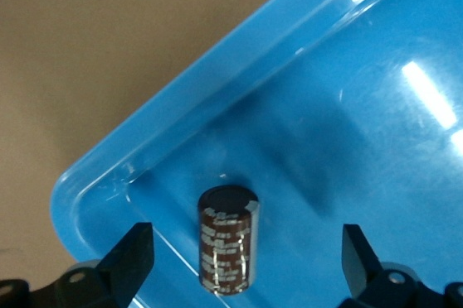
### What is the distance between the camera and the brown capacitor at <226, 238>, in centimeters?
14.6

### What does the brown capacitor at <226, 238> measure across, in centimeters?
2.7

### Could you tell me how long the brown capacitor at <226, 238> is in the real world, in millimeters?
53

